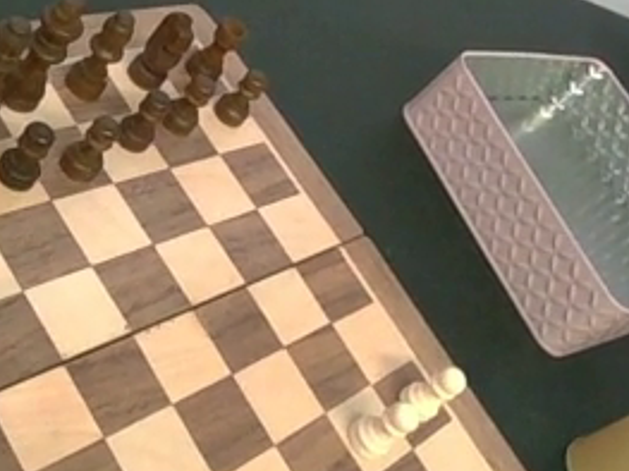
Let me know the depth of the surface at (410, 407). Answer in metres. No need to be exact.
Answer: Looks like 0.36 metres.
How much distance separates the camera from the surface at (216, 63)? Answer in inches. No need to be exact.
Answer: Maybe 17 inches.
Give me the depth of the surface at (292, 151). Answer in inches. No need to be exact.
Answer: Around 17 inches.
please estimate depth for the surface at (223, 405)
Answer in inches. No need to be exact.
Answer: Roughly 13 inches from the viewpoint.
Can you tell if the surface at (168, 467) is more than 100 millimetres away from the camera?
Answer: Yep
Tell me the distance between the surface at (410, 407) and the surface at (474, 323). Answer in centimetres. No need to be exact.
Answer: Roughly 15 centimetres.
